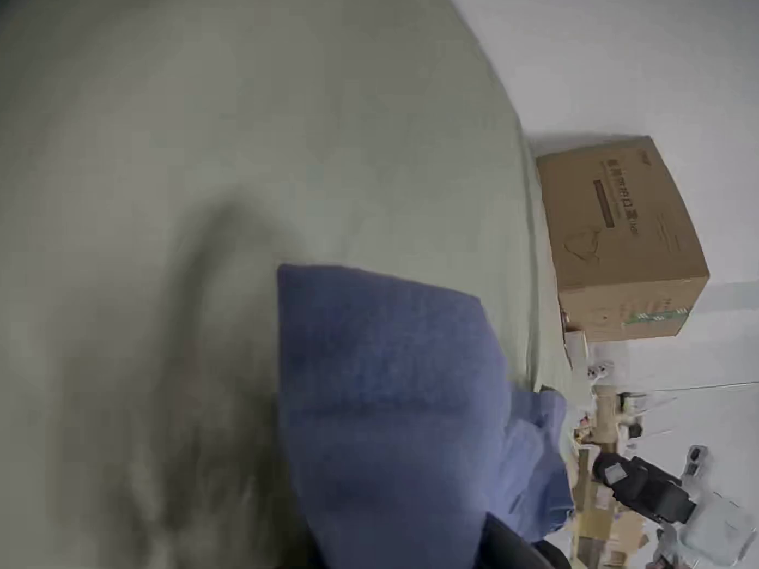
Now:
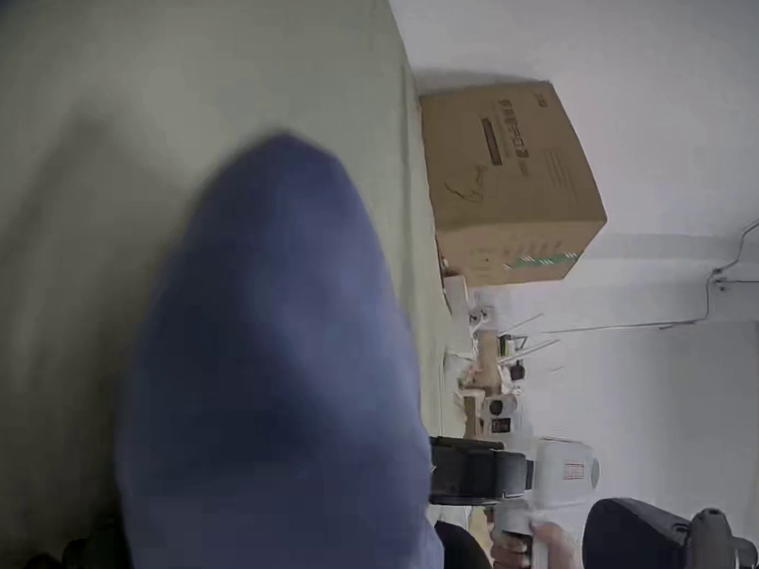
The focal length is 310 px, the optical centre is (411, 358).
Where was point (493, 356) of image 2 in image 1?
[612, 413]
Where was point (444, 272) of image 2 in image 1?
[565, 328]
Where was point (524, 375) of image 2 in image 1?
[641, 434]
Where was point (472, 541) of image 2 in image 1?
[563, 557]
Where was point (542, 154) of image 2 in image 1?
[649, 213]
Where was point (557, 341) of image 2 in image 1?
[674, 399]
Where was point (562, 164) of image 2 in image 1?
[667, 223]
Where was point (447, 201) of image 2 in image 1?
[567, 263]
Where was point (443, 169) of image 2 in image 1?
[563, 232]
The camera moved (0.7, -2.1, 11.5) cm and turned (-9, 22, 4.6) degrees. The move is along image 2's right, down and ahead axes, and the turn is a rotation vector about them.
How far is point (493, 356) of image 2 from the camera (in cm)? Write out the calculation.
In image 1: (612, 413)
Lens distortion: too large to triangulate
Estimated depth ~ 185.6 cm
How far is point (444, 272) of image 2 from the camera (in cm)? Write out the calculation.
In image 1: (565, 328)
Lens distortion: too large to triangulate
Estimated depth ~ 105.6 cm
